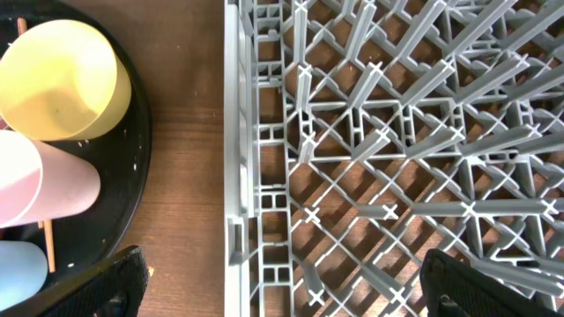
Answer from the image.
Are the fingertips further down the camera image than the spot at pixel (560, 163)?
Yes.

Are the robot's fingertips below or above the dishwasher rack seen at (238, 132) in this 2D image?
Below.

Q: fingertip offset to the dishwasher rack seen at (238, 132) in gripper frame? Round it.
3 cm left, then 0 cm up, then 12 cm forward.

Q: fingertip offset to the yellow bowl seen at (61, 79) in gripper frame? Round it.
25 cm left, then 2 cm up, then 25 cm forward.

